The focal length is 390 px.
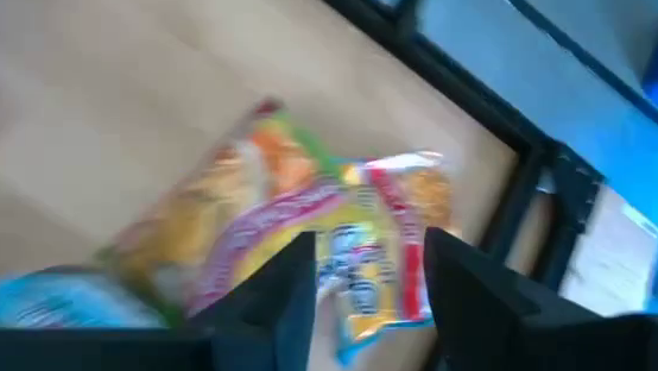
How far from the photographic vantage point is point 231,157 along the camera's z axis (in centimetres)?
22.6

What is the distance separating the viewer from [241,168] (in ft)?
0.732

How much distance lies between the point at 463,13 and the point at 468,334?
1.210ft

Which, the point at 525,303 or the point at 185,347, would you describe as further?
the point at 525,303

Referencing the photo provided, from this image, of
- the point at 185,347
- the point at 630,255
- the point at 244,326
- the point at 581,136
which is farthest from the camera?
the point at 581,136

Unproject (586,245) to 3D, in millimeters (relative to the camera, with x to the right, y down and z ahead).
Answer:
(216, 50, 322)

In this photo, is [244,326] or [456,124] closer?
[244,326]

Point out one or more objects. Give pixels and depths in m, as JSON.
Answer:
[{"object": "yellow-and-red packet", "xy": [396, 239], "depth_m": 0.248}]

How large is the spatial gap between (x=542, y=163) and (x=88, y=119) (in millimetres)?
350

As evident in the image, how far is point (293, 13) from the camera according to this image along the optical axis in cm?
31.0

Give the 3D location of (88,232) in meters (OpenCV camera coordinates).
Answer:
(-0.146, 0.029, 0.233)

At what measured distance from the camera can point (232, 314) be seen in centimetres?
6.2

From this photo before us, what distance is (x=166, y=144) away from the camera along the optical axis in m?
0.258

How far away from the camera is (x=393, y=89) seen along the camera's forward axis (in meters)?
0.322

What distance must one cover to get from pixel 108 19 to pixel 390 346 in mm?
303

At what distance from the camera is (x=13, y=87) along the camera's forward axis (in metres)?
0.238

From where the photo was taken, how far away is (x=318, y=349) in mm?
259
